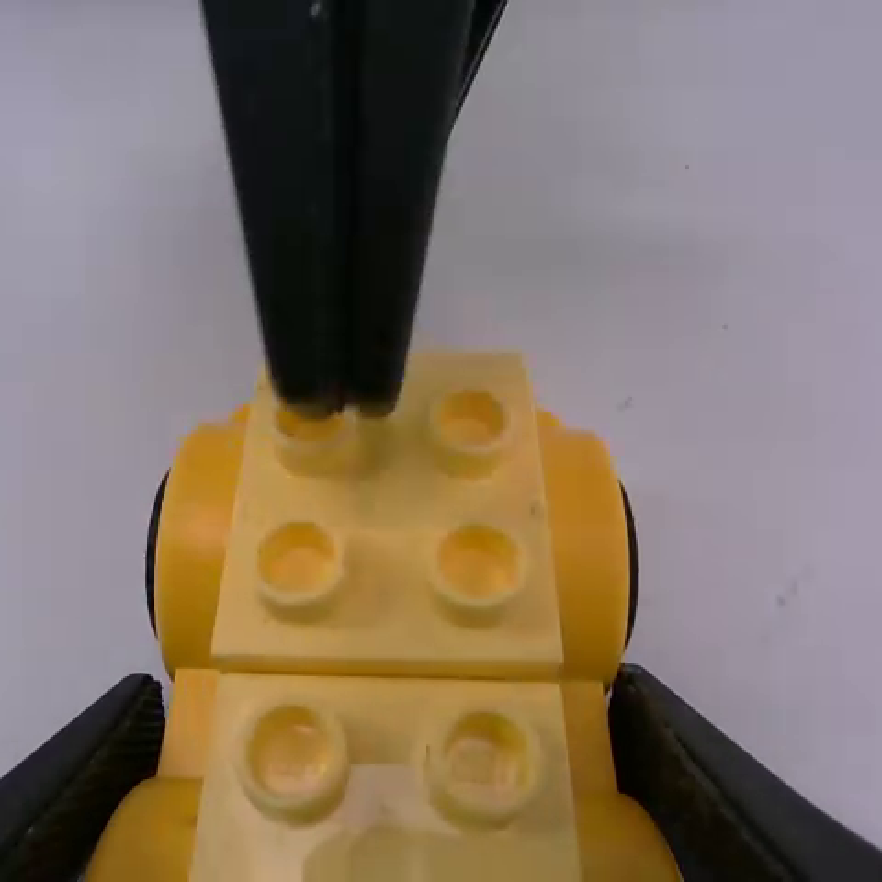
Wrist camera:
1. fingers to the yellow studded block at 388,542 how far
3.3 centimeters
